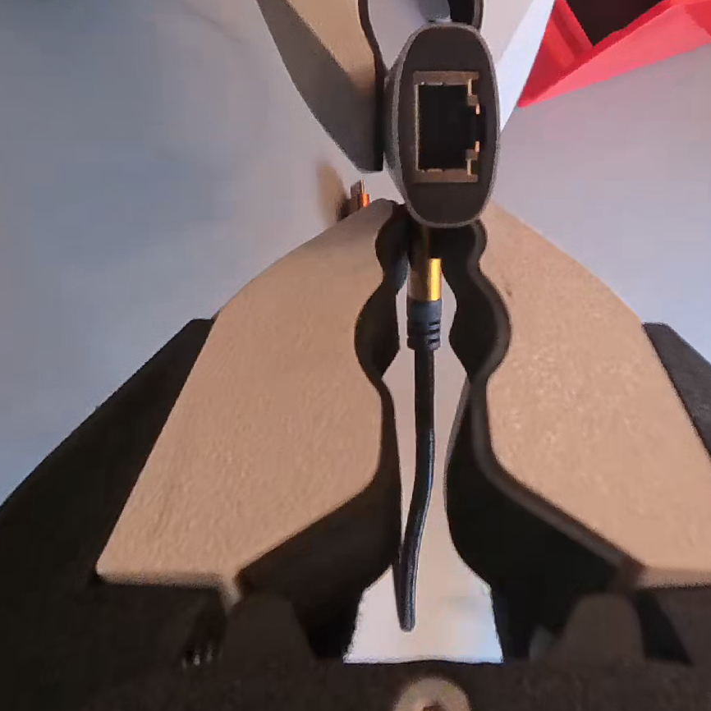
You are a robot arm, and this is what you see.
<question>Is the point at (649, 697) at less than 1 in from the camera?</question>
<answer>no</answer>
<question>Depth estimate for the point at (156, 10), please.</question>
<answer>10.3 in</answer>
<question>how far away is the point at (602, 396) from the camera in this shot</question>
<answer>3.2 in</answer>
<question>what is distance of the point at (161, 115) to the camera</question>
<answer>10.0 in</answer>
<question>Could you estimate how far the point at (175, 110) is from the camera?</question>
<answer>10.1 in</answer>
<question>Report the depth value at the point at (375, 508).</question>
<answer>2.9 in</answer>
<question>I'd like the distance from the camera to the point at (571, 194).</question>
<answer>13.1 in</answer>
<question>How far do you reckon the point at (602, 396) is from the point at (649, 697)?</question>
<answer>1.4 in</answer>
